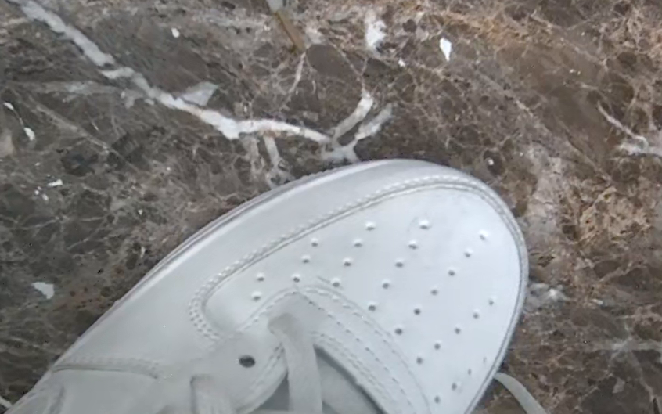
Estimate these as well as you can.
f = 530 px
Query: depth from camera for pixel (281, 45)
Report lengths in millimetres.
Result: 219 millimetres
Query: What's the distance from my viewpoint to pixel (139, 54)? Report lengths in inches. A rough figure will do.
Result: 8 inches
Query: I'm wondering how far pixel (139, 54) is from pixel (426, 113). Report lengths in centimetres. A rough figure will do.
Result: 12 centimetres
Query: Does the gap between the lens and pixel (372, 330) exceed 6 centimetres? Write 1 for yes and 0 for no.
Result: 1
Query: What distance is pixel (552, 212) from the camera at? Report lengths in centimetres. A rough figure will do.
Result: 23 centimetres
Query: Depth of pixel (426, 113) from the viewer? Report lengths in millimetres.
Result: 228 millimetres
